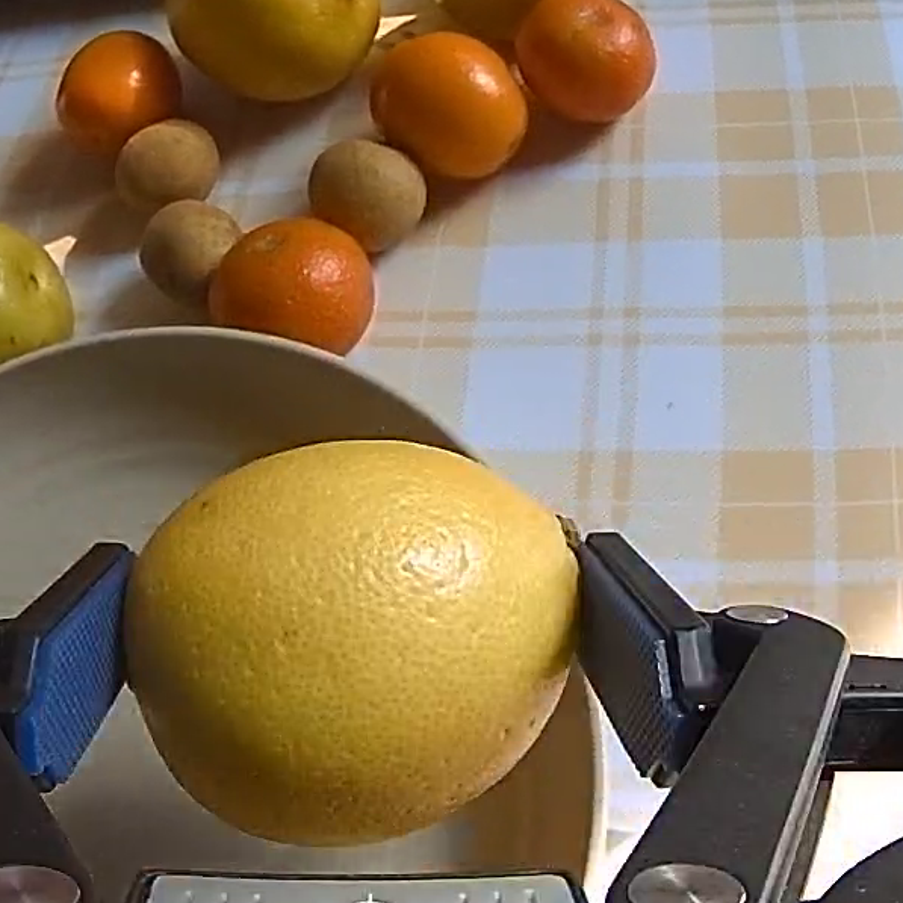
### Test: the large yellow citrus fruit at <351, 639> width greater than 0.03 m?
Yes

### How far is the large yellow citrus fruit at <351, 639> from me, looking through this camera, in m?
Around 0.114 m

